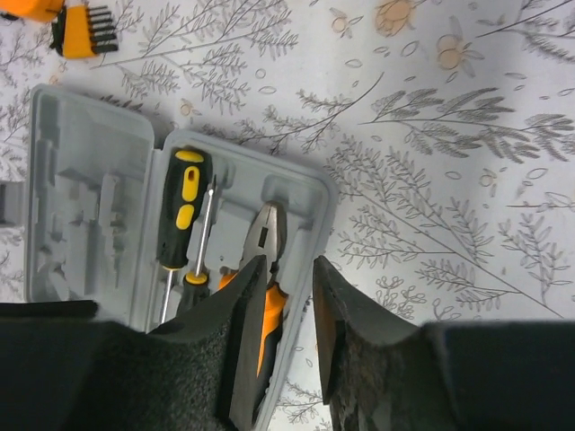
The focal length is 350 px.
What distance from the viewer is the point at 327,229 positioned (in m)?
0.224

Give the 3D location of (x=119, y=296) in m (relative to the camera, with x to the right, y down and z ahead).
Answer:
(-0.140, 0.063, 0.286)

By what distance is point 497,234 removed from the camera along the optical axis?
0.624ft

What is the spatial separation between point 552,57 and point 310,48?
0.402ft

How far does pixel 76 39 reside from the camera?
0.844 ft

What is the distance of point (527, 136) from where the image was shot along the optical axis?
177 millimetres

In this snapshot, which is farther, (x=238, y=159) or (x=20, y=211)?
(x=20, y=211)

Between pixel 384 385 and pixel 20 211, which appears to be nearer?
pixel 384 385

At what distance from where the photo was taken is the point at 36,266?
331mm

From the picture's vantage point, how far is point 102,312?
296mm

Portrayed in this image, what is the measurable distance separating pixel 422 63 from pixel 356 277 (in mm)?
129

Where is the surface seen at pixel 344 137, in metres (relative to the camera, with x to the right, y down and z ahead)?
(0.032, -0.049, 0.210)

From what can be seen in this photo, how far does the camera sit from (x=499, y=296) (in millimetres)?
196

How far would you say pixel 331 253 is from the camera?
0.225m

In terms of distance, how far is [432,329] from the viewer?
3.3 cm

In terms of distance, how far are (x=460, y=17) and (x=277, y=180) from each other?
0.133 metres

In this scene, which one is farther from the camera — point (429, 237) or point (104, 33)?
point (104, 33)

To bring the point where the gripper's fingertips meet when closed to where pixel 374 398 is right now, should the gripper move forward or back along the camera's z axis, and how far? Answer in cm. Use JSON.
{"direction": "back", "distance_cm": 9.8}

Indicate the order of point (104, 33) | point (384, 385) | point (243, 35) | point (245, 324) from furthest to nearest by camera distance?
point (104, 33)
point (243, 35)
point (245, 324)
point (384, 385)

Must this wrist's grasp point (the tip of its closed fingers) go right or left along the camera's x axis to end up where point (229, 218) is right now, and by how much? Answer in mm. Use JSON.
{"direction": "left", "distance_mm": 39}

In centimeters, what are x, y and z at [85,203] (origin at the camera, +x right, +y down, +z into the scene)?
(-17.0, -1.4, 28.9)

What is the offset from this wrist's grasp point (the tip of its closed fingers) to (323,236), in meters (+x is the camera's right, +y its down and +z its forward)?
(0.022, -0.008, 0.076)

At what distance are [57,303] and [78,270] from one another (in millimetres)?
80

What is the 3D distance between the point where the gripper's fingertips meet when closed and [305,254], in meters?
0.073

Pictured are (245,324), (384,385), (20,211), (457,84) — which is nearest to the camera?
(384,385)

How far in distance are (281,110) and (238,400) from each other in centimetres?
18.2

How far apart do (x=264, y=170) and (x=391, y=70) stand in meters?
0.094
